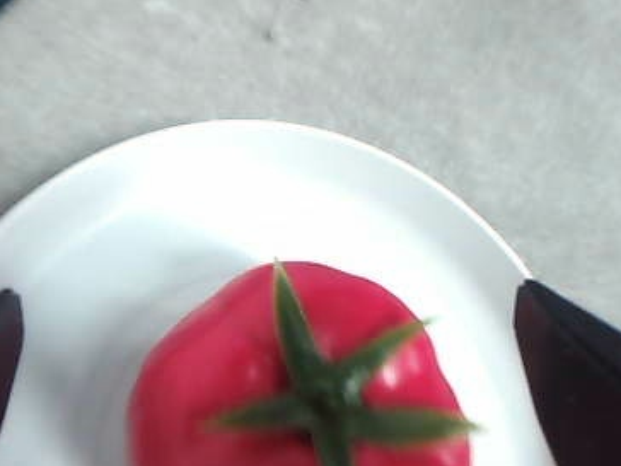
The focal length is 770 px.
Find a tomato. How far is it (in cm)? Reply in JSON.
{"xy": [295, 405], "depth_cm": 15.9}
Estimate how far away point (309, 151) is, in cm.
24.5
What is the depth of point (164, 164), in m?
0.236
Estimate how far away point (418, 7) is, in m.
0.304
